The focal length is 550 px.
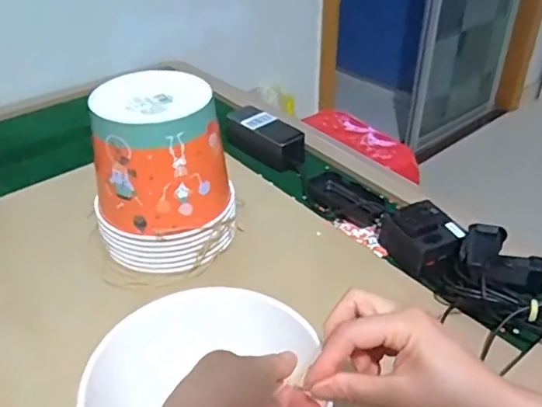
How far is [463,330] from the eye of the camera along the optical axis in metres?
0.580

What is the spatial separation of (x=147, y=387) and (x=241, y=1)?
1.507m

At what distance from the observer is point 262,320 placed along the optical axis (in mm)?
407

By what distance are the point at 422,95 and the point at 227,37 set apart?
98.6 centimetres

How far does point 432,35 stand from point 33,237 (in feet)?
6.215

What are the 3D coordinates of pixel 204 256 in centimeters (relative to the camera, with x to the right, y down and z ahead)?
(-7.6, 6.1, 63.5)

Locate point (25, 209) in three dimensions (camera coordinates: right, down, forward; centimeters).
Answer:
(-31.7, 0.8, 71.6)

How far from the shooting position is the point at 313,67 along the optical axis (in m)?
1.723

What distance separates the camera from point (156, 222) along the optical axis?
59.3 centimetres

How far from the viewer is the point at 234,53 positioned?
5.765ft

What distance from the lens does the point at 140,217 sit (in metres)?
0.595

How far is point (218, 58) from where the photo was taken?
1.779 m

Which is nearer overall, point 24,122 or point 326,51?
point 24,122

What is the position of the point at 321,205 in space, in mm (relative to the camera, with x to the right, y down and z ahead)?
(68, 3, 743)

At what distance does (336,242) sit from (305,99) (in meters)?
1.172

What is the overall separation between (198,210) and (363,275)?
8.18 inches

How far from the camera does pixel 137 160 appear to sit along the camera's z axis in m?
0.563

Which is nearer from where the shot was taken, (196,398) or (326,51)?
(196,398)

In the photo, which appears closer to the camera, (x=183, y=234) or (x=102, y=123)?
(x=102, y=123)

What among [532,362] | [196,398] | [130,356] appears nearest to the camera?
[196,398]

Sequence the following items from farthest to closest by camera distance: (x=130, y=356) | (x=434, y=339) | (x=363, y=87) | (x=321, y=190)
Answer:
(x=363, y=87) → (x=321, y=190) → (x=130, y=356) → (x=434, y=339)

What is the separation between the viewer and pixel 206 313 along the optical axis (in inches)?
16.19

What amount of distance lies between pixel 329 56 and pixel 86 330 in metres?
1.330
